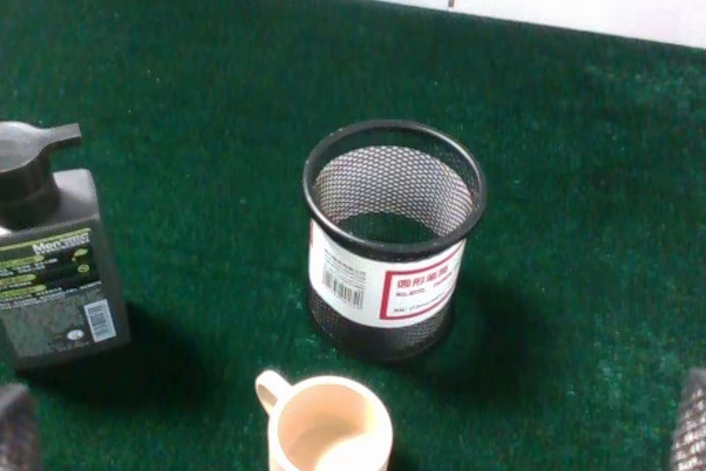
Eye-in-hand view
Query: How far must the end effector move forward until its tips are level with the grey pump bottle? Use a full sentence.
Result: The axial distance from the jaws to the grey pump bottle is 241 mm.
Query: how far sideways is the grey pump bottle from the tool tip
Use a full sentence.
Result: To line the gripper up with the grey pump bottle, it needs to move 135 mm to the left.
